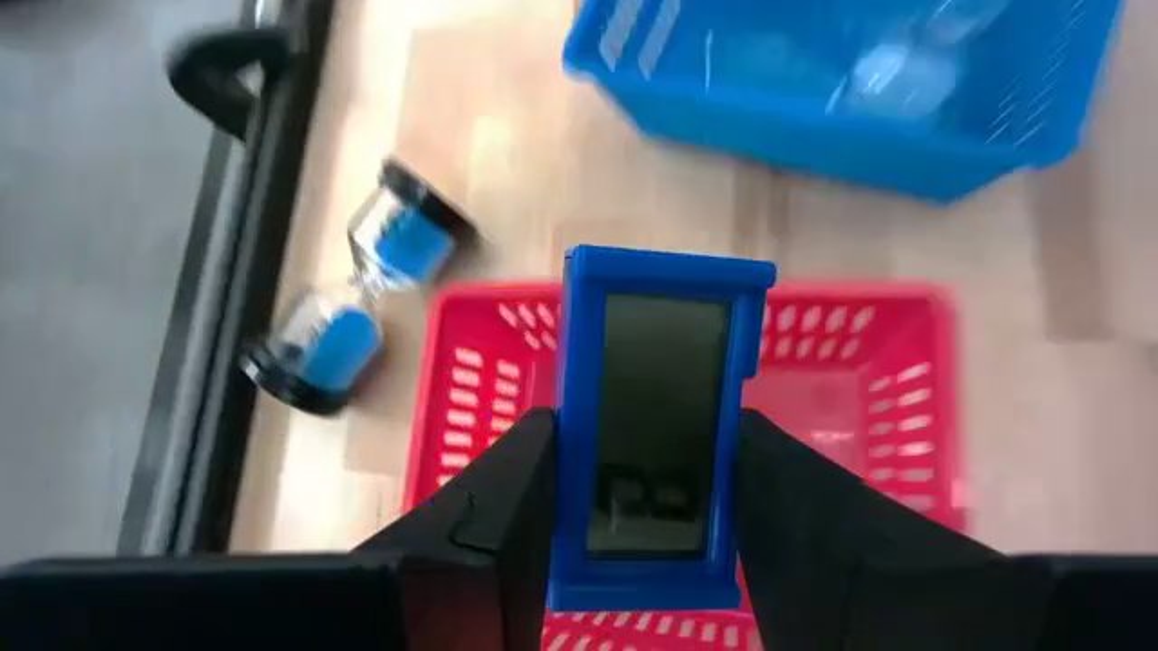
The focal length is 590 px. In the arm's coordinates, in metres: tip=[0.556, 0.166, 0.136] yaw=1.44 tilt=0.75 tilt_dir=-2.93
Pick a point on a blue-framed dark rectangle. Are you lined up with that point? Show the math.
Blue-framed dark rectangle: at (659, 429)
Spot straight below the gripper: (638, 432)
Error right in the picture: about 0.005 m
Error up in the picture: about 0.000 m
Picture right, in the arm's axes = (cos(yaw), sin(yaw)) = (cos(1.44), sin(1.44)) = (0.130, 0.991)
Picture up, in the arm's axes = (-sin(yaw), cos(yaw)) = (-0.991, 0.130)
Move = error right * picture right + error up * picture up = 0.005 * (0.130, 0.991) + 0.000 * (-0.991, 0.130) = (0.001, 0.005) m
Goal = tip + move = (0.556, 0.166) + (0.001, 0.005) = (0.557, 0.171) m
Length of the move = sqrt(0.001^2 + 0.005^2) = 0.005 m
Lined up (within 0.02 m)? 0.005 < 0.02, so yes
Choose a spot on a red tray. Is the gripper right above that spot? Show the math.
Red tray: at (851, 362)
Spot straight below the gripper: (638, 432)
Error right in the picture: about 0.061 m
Error up in the picture: about 0.055 m
Picture right, in the arm's axes = (cos(yaw), sin(yaw)) = (cos(1.44), sin(1.44)) = (0.130, 0.991)
Picture up, in the arm's axes = (-sin(yaw), cos(yaw)) = (-0.991, 0.130)
Move = error right * picture right + error up * picture up = 0.061 * (0.130, 0.991) + 0.055 * (-0.991, 0.130) = (-0.047, 0.068) m
Goal = tip + move = (0.556, 0.166) + (-0.047, 0.068) = (0.509, 0.234) m
Length of the move = sqrt((-0.047)^2 + 0.068^2) = 0.083 m
Lined up (within 0.02 m)? 0.083 >= 0.02, so no
